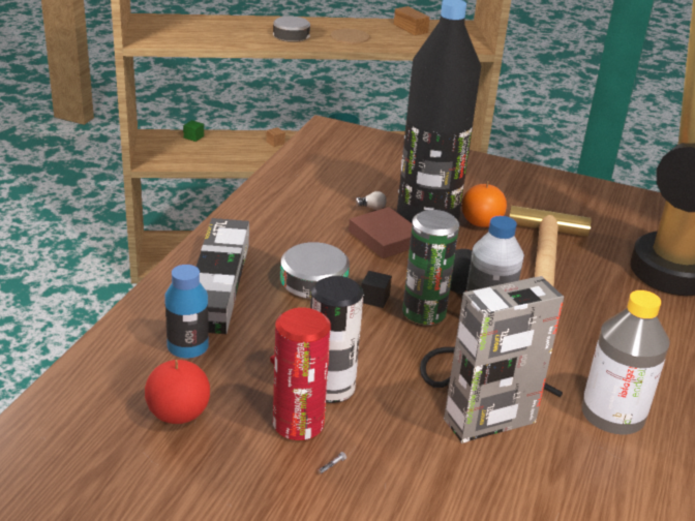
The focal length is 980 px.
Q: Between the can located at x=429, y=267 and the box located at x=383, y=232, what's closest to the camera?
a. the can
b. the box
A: a.
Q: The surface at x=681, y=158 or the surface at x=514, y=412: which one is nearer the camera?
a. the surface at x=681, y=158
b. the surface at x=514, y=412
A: b.
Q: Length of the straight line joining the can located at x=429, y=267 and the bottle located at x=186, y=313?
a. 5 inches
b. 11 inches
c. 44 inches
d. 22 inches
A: b.
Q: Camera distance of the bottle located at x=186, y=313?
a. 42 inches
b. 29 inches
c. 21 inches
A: a.
